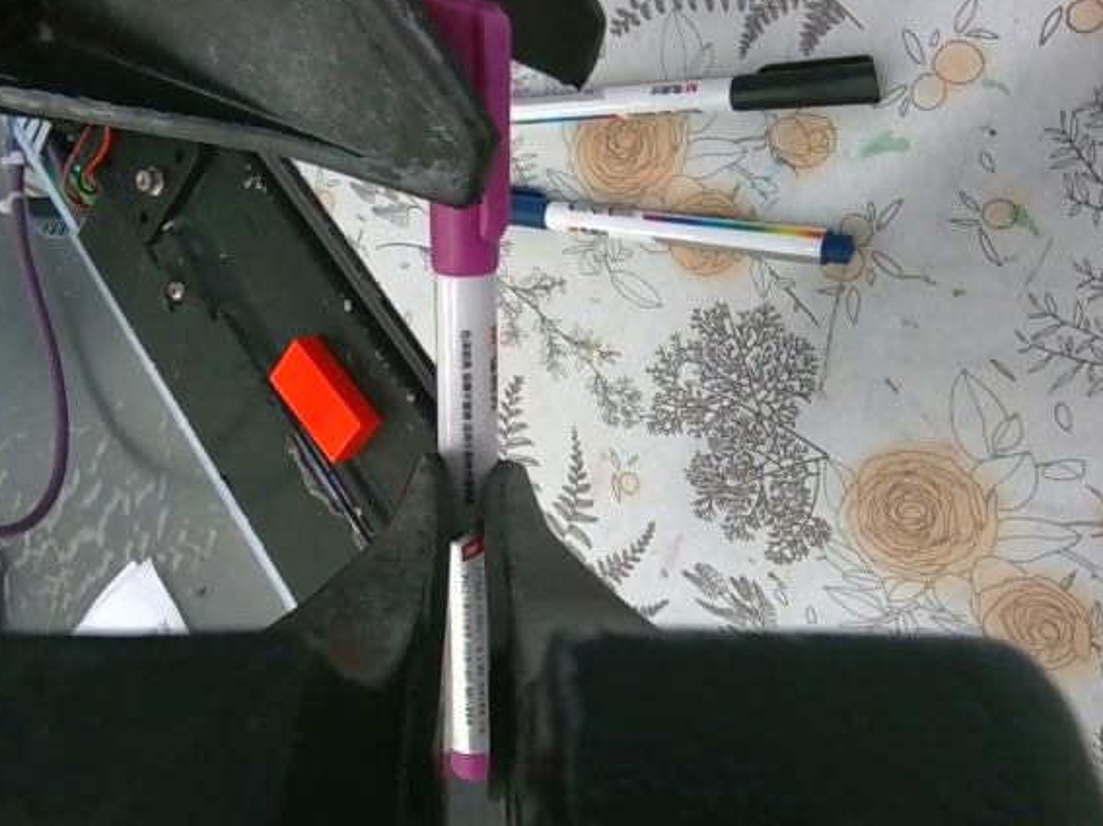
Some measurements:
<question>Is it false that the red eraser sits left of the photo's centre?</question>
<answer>no</answer>
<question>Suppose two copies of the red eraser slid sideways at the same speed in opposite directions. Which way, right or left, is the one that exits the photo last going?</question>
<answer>right</answer>
